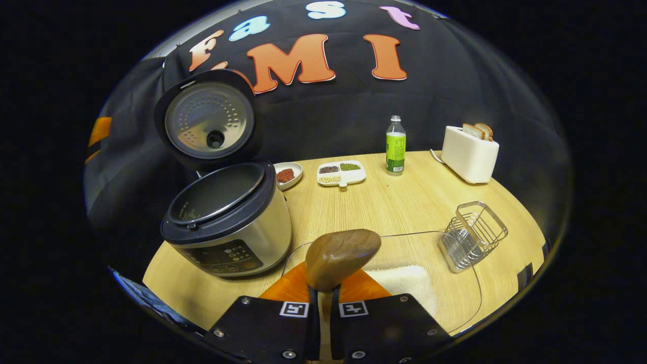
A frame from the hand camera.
- Looking at this photo, what's the depth of the spot at pixel 309,111? Tell me briefly.
- 25.4 in.
- Estimate the depth separation of the spot at pixel 260,75 relative to the spot at pixel 229,206. Tell me briefly.
- 14.1 in farther.
- From where the camera stands, is the spot at pixel 267,116 or the spot at pixel 312,179 closer? Tell me briefly.
- The spot at pixel 312,179, by the look of it.
- How far does the spot at pixel 324,160 lie from the point of view of this shot? Tell me briefly.
- That's 28.0 in.
- Give the depth of the spot at pixel 373,144 relative to the camera. Tell me briefly.
- The camera is 28.1 in from the spot at pixel 373,144.
- What's the spatial distance between the spot at pixel 229,206 and the spot at pixel 324,160? Tell me briefly.
- Roughly 22.3 in.
